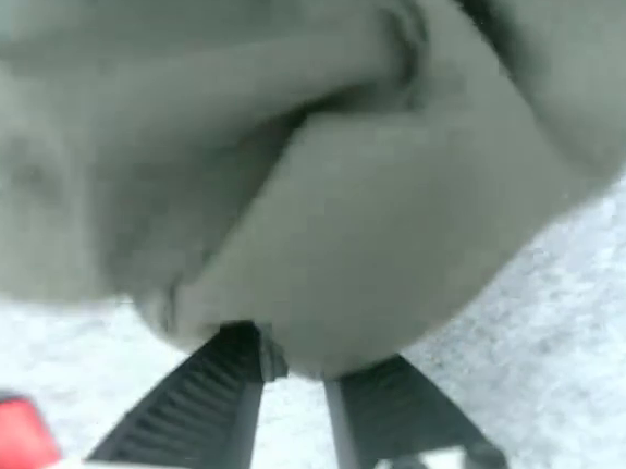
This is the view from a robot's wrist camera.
### From where this photo was taken, how far away is the spot at pixel (201,315)?
13.1 cm

### Depth of the spot at pixel (244,403) from the viewer?
9.7 cm

### Depth estimate for the spot at pixel (108,143), please.
11.9 cm

### How far away does the spot at pixel (13,179) sit from the point where this was shot?
13.3 cm

### depth of the spot at pixel (73,434)
18.7 cm

### What's the camera's distance to the spot at pixel (503,391)?
18.0 cm

### Report the depth value at the spot at pixel (480,398).
18.1 cm

### How much distance lies between the spot at pixel (108,143) and the spot at pixel (201,315), point to point?
4.9 cm

